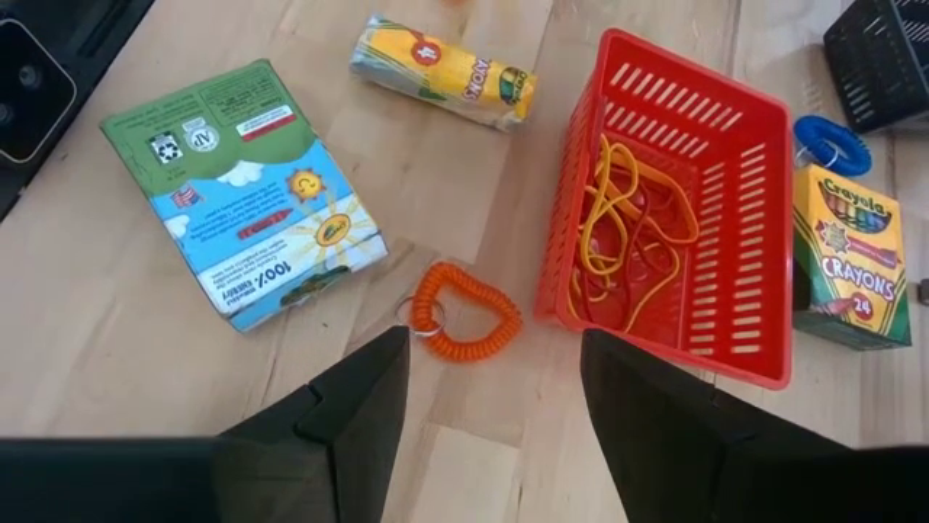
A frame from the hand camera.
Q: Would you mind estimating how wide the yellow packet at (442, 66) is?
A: 3.1 cm
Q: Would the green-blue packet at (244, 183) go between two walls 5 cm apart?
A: no
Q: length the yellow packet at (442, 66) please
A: 9.2 cm
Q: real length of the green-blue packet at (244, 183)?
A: 10.3 cm
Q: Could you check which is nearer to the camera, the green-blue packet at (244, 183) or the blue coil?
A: the green-blue packet
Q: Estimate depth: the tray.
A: 27.8 cm
